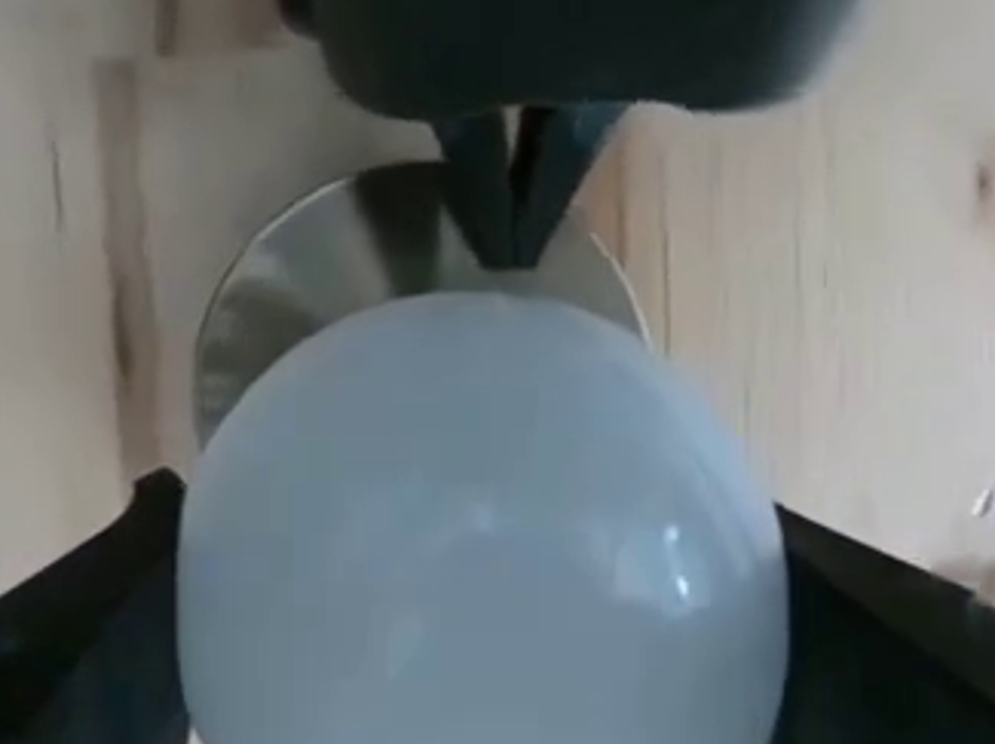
does the white bulb fall within 0.015 m of gripper tips
Return JSON. Answer: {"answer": false}
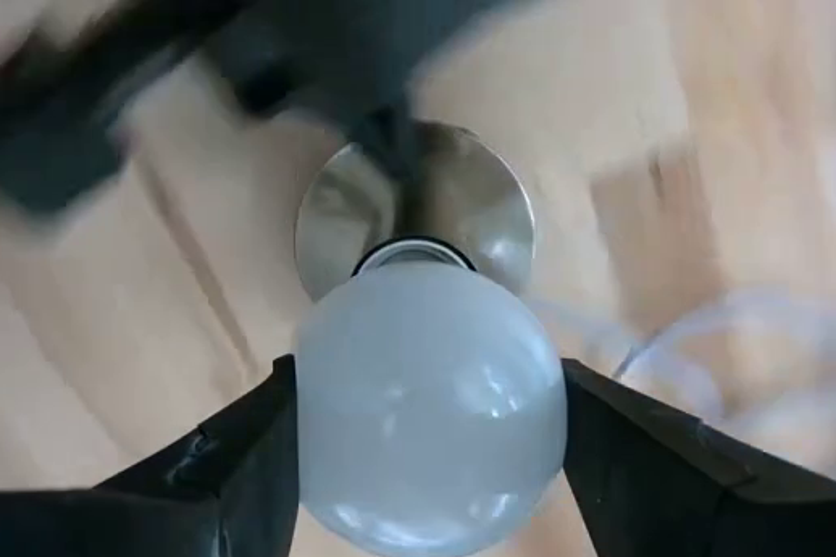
does the white bulb fall within 0.0089 m of gripper tips
Return JSON. Answer: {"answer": false}
